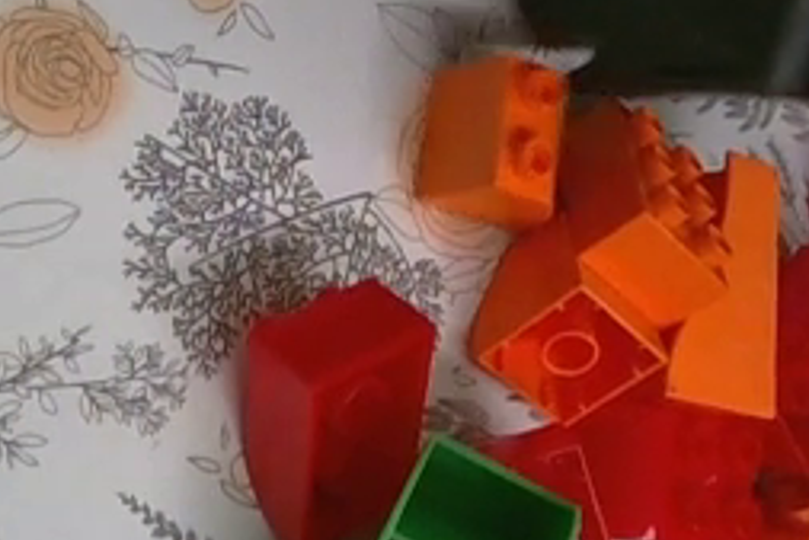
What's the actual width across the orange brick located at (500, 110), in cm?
~3.1 centimeters
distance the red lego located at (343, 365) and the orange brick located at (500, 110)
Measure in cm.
~7.8 centimeters
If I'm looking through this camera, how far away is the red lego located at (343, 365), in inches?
~9.2 inches
